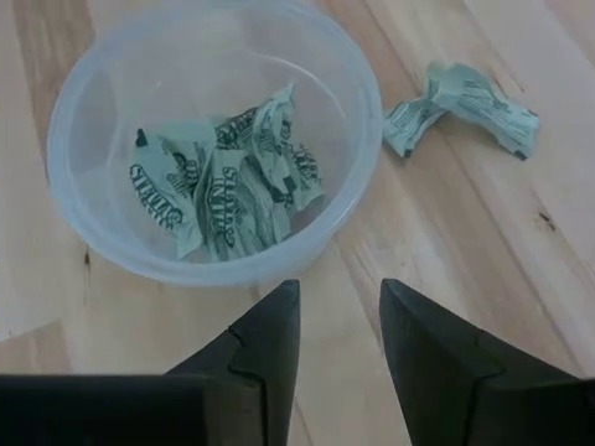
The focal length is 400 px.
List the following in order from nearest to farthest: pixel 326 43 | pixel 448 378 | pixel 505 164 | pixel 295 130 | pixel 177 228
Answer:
pixel 448 378 → pixel 326 43 → pixel 177 228 → pixel 295 130 → pixel 505 164

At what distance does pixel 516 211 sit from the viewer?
0.20 m

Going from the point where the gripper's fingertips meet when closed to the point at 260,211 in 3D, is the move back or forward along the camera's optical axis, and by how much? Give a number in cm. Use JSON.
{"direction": "forward", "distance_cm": 6.8}

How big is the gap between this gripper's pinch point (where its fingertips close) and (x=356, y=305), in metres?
0.09

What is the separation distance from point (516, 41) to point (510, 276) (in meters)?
0.14

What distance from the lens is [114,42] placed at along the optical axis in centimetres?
14.1

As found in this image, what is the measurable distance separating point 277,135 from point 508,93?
139 mm

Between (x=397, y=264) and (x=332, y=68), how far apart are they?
10.0cm

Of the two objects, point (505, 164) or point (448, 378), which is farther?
point (505, 164)

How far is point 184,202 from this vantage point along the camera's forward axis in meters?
0.16

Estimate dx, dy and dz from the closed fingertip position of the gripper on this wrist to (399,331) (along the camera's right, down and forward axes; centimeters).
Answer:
(1.0, 0.5, -2.0)

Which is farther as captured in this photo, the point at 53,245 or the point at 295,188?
the point at 53,245

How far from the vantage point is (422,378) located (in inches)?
3.06

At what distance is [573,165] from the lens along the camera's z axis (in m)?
0.21

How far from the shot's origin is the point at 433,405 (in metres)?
0.07

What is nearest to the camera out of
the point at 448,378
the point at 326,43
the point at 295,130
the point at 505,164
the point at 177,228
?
the point at 448,378

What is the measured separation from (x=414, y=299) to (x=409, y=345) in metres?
0.01

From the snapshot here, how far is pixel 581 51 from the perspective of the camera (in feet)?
0.75

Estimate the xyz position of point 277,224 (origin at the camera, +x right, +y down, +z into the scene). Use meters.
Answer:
(-0.009, 0.001, 0.178)

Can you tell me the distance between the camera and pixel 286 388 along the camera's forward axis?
81 mm

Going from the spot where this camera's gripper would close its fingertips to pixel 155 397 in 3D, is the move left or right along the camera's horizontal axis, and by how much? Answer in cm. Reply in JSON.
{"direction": "left", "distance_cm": 2.5}

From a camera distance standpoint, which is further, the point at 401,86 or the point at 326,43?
the point at 401,86

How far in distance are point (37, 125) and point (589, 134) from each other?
0.31 m

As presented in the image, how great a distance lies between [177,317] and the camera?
0.19m

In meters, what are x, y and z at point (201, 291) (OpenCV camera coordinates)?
(-0.047, 0.034, 0.198)

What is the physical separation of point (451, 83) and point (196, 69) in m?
0.13

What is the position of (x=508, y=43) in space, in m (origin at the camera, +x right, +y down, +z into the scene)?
(0.124, -0.105, 0.232)
